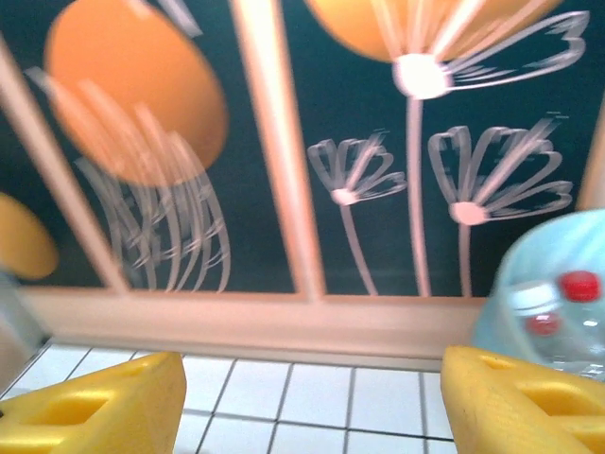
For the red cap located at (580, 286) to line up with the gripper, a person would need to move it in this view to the left.
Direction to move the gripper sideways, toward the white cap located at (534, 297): right.
